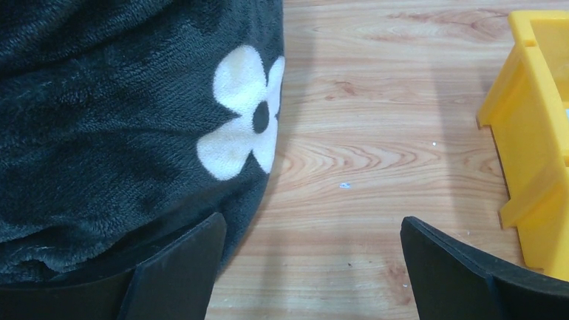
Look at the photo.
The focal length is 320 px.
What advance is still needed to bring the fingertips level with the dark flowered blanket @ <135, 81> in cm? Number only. 3.5
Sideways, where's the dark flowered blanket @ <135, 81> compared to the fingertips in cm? left: 7.4
